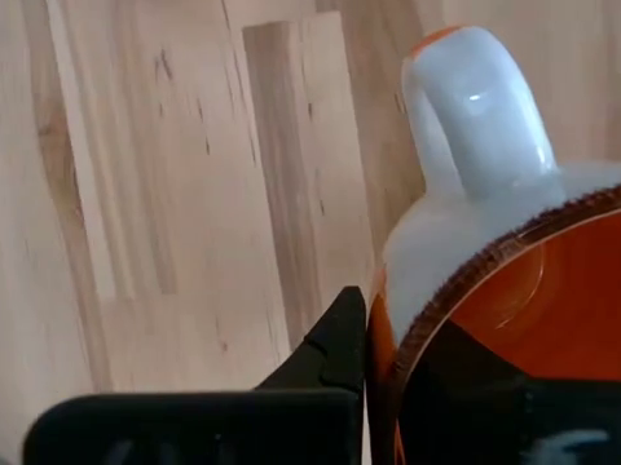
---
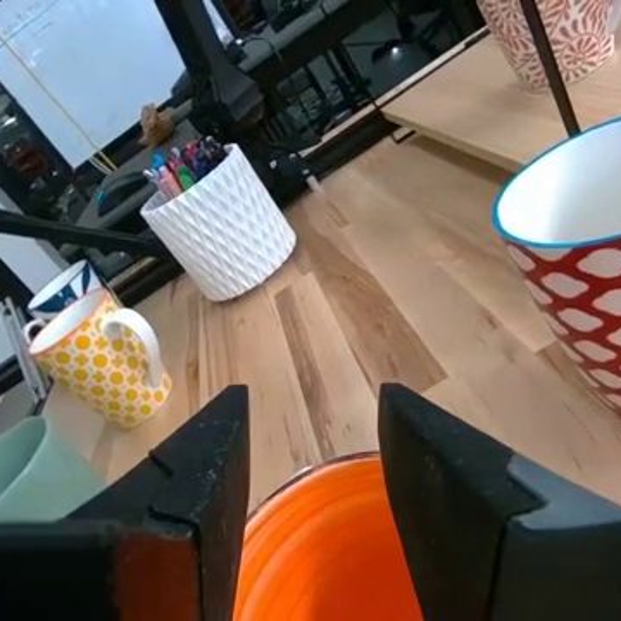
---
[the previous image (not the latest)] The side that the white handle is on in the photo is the right.
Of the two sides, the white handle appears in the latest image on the left.
